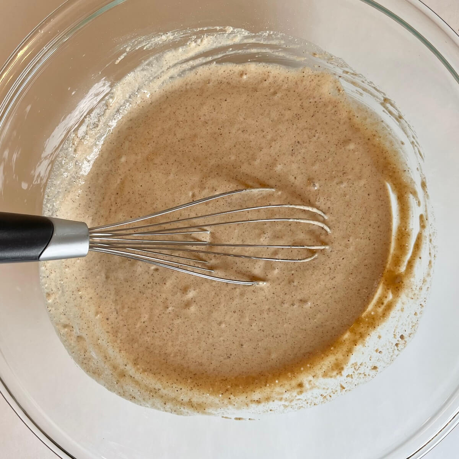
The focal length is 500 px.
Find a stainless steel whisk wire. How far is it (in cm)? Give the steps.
Pixel: (158, 246)
Edge pixels: (89, 244), (329, 230)
Span in pixels = √((329 − 89)² + (244 − 230)²) = 240 px
Real span ≈ 13.0 cm
Distance = focal length × real span ÷ span in pixels = 500 × 13.0 ÷ 240 = 27.1 cm
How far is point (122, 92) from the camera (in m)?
0.284
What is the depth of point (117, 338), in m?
0.289
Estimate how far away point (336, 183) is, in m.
0.274
